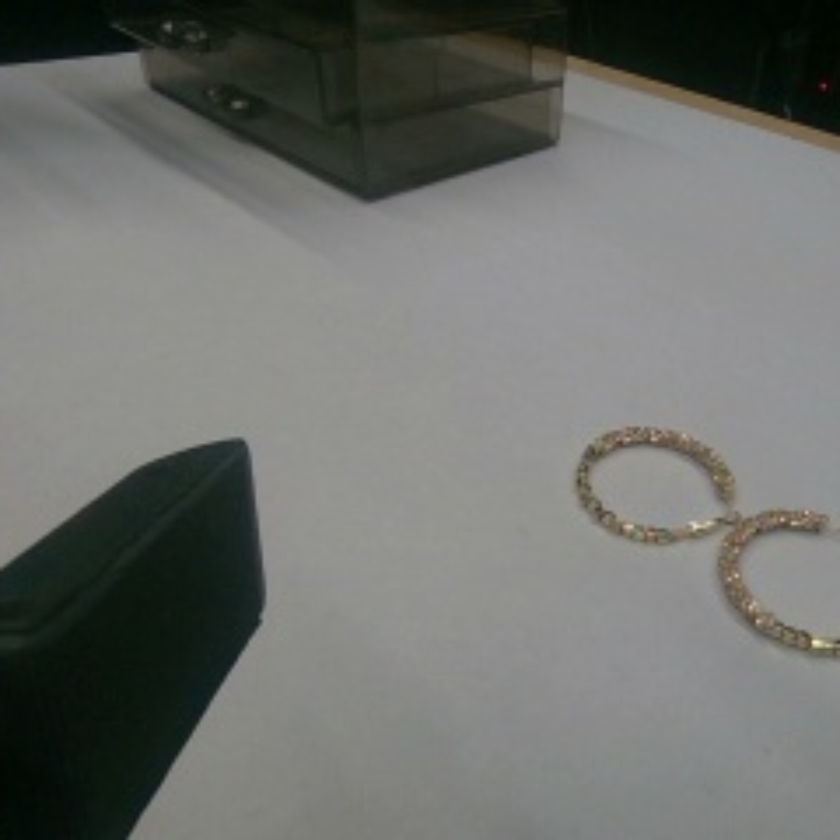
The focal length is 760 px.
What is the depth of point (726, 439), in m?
0.23
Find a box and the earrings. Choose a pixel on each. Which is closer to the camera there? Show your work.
Box: pixel (362, 78), depth ~ 32.6 cm
Earrings: pixel (736, 533), depth ~ 19.7 cm
Depths: 19.7 < 32.6
Answer: earrings
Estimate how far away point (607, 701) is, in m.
0.16
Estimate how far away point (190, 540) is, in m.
0.07
